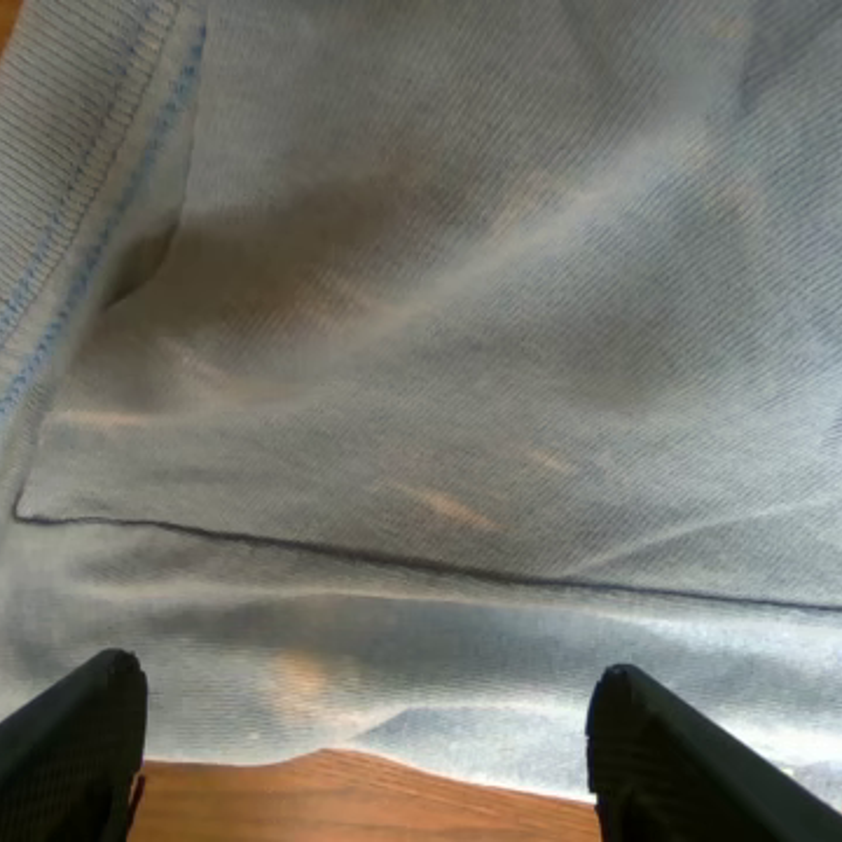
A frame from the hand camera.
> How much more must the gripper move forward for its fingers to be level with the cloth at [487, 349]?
Looks like 0.038 meters.
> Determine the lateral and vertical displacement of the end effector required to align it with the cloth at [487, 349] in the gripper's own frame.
Shift 0.018 meters right and 0.031 meters up.
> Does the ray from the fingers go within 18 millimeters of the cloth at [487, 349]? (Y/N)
N.
